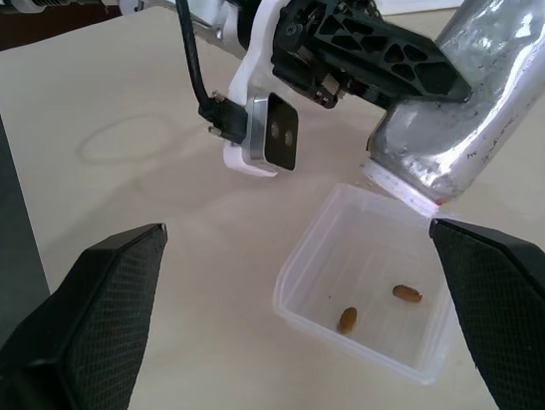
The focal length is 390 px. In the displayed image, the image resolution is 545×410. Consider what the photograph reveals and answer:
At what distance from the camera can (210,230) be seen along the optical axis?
32.2cm

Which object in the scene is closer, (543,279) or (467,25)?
(543,279)

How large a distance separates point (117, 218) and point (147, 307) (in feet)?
0.92

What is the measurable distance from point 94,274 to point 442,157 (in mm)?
151

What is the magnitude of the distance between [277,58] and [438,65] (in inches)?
3.13

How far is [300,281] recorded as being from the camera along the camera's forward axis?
27.9 cm

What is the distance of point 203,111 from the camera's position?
7.55 inches

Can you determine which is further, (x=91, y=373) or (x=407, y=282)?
(x=407, y=282)

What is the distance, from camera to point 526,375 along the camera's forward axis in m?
0.07

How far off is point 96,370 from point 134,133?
0.40 m

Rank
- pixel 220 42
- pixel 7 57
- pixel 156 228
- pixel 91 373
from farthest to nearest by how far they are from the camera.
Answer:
pixel 7 57 > pixel 220 42 > pixel 156 228 > pixel 91 373

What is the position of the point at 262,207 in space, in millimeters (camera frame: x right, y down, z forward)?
(-8, 2, 332)

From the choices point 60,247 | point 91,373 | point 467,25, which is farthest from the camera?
point 60,247

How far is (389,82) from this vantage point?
0.18 metres

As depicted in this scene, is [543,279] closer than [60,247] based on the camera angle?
Yes

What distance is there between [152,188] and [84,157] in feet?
0.34

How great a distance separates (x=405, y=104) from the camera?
179mm

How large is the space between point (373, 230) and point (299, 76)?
5.72 inches

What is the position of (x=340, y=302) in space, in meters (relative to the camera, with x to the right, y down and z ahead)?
(0.045, 0.065, 0.265)

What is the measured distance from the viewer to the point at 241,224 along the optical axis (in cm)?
32.2

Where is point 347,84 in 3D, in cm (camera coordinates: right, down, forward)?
(4.1, -6.6, 21.4)

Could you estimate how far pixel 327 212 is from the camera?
315 mm

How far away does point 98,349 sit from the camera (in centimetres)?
6.3
